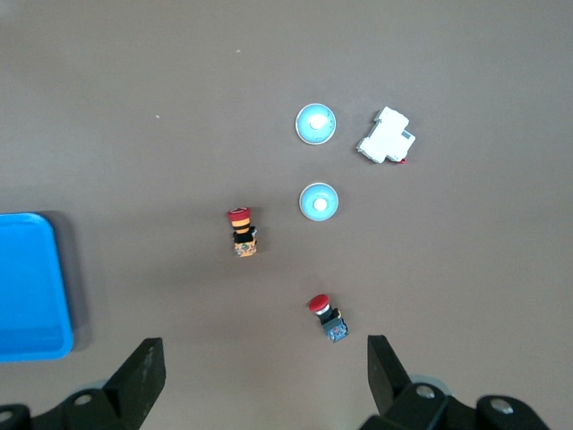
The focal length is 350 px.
Input: Please tell me the depth of point [522, 287] as seen from the camera. Measure in cm. Digits only.
Output: 60.5
Input: Please give distance of point [528, 159] from point [103, 233]. Measure in cm. Digits only.
Output: 72.8
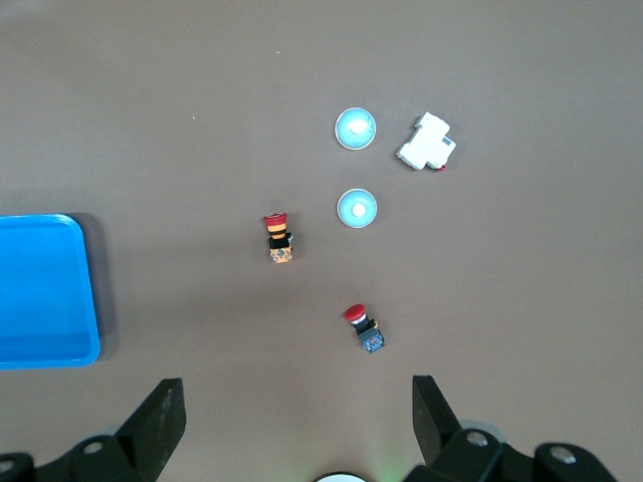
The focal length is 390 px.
Input: Please tell me the depth of point [55, 343] as seen from the camera. Measure in cm. Digits only.
Output: 68.2
Input: Please give distance of point [157, 365] from point [83, 252]. Measure in cm. Digits only.
Output: 23.3
